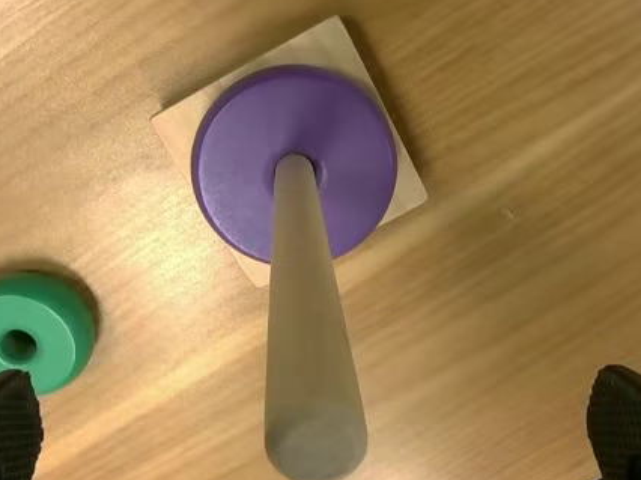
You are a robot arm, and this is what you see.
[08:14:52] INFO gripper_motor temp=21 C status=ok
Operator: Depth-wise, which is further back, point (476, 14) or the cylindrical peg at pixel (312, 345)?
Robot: Point (476, 14).
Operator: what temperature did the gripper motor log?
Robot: it logged 21 c.
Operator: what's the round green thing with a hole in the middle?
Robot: a green toy ring
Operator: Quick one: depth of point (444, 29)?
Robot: About 23.9 cm.
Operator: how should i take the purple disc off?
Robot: hold the base steady and lift the disc straight up along the peg until it clears the top.
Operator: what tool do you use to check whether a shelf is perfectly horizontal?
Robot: a spirit level
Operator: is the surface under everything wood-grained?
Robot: yes, it has a visible wood grain.
